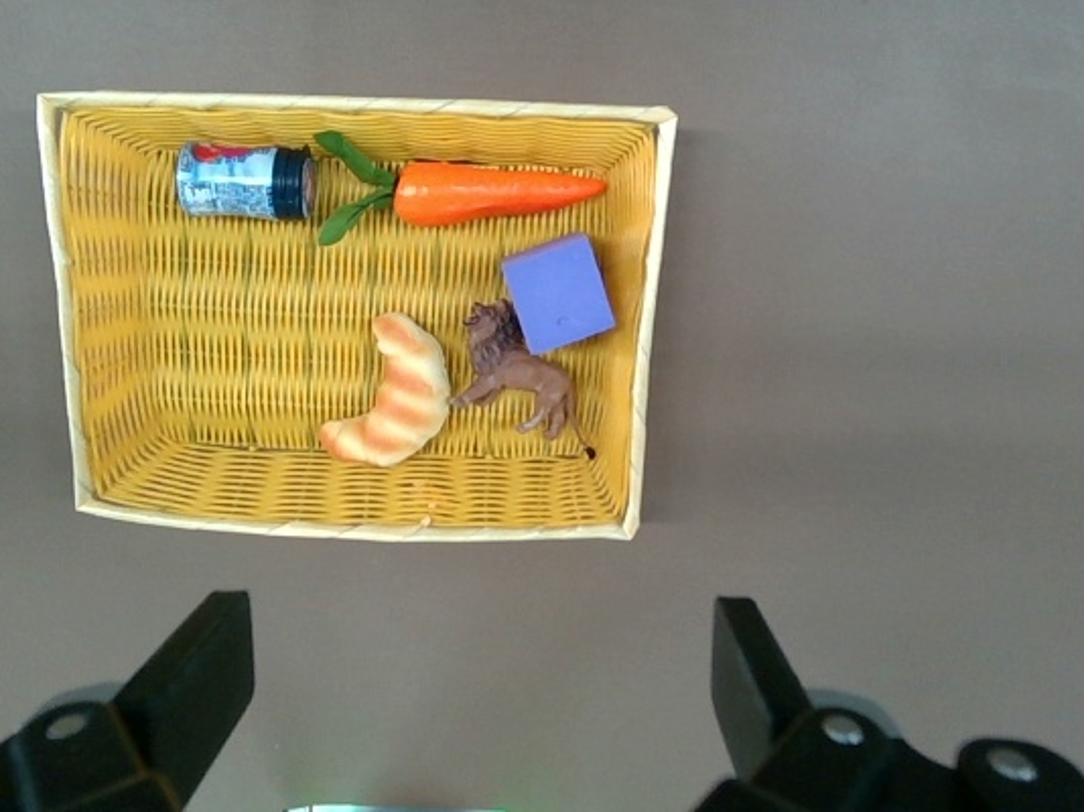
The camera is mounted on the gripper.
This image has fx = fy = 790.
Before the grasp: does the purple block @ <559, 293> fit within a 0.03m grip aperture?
no
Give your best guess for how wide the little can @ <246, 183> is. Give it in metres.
About 0.045m across.
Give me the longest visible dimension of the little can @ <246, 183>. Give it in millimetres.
That's around 83mm.
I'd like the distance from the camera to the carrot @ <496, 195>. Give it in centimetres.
Somewhere near 52.4cm.
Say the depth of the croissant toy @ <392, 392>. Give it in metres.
Roughly 0.547m.
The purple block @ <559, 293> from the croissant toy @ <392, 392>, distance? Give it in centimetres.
13.9cm
